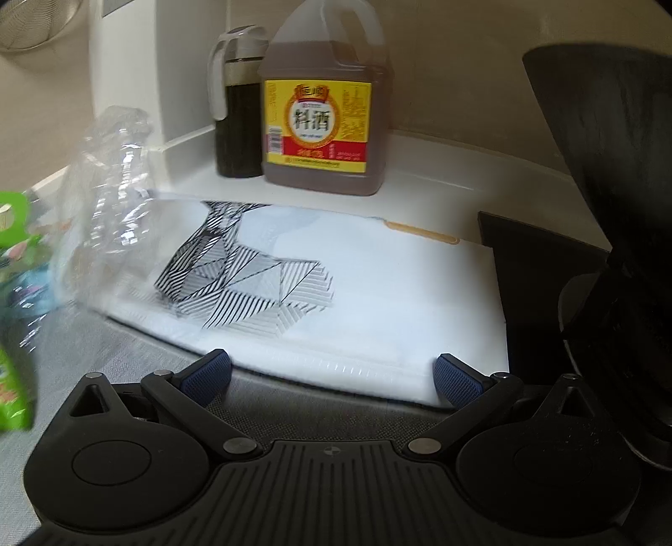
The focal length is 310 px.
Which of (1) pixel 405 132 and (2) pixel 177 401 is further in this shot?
(1) pixel 405 132

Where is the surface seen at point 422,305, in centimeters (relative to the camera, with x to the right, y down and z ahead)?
(5.0, 1.3, 17.6)

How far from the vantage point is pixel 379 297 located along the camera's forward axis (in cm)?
17.9

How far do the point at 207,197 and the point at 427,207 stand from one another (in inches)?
9.56

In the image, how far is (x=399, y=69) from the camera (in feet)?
1.069

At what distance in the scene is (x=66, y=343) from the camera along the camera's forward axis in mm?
142

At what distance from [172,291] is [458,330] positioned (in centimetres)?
17.3

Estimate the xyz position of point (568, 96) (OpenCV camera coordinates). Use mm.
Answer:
(103, -82, 94)

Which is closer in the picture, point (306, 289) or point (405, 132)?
point (306, 289)

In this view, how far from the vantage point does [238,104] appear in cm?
30.9

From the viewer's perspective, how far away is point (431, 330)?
0.539ft

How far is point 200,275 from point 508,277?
0.223 meters

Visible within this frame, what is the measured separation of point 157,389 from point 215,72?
0.335 metres

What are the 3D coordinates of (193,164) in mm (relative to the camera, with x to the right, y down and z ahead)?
(-188, -156, 372)

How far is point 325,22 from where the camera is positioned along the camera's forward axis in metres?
0.234

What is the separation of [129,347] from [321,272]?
0.123 meters

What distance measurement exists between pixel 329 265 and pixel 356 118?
0.171 metres

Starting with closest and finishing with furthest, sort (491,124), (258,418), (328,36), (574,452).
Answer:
(574,452) → (258,418) → (328,36) → (491,124)

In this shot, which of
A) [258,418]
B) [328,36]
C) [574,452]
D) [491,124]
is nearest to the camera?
[574,452]

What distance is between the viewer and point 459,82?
1.028ft

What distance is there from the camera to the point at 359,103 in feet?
0.887

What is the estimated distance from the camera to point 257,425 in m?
0.123

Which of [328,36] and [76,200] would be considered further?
[328,36]
